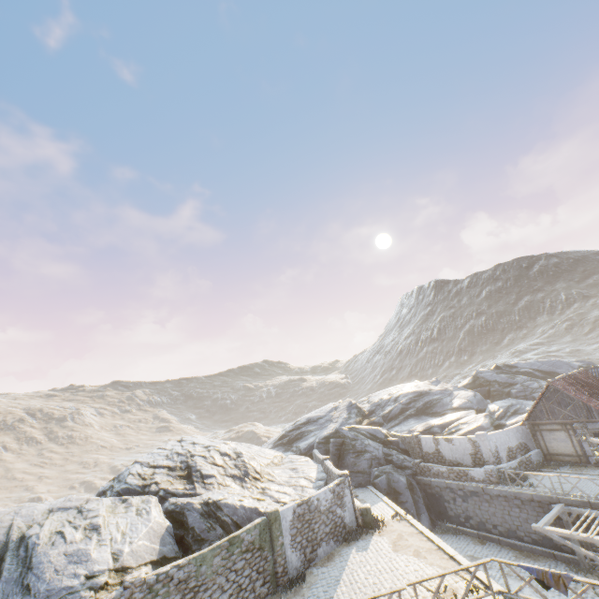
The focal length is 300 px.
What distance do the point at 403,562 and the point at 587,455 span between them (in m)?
16.8

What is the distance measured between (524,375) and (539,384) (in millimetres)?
2779

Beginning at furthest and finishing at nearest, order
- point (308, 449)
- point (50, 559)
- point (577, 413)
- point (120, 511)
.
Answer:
point (308, 449), point (577, 413), point (120, 511), point (50, 559)

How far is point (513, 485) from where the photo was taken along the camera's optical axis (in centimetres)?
1970

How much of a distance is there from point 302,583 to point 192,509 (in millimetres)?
6624

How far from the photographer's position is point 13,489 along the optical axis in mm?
74000

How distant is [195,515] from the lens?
52.4 ft

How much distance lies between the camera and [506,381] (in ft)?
130

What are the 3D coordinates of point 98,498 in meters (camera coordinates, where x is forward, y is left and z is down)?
(16.19, 10.85, 10.75)

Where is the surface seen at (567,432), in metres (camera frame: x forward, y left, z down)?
(22.05, -19.74, 9.82)

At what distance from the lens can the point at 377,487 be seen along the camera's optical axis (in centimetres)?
2503

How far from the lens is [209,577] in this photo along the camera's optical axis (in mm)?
12539

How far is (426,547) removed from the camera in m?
15.2

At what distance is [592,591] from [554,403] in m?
11.2

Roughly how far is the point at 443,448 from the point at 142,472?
23.4 m

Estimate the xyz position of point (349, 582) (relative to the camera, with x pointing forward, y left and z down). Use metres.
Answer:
(13.68, -2.29, 12.93)

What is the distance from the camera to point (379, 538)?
16969 mm

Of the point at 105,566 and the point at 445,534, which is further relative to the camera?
the point at 445,534

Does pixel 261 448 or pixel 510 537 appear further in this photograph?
pixel 261 448

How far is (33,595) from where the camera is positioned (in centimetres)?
1060

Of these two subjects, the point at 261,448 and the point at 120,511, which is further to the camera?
the point at 261,448

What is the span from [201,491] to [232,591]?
24.3 ft

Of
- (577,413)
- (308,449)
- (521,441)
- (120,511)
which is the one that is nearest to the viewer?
(120,511)
